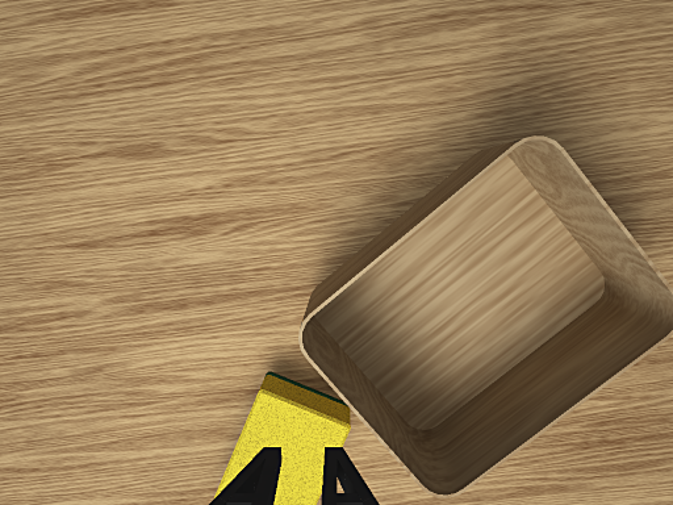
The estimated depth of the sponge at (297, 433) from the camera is 14.1 inches.
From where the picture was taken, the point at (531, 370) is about 14.3 inches away.
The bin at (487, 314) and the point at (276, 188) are 7.5 inches apart.
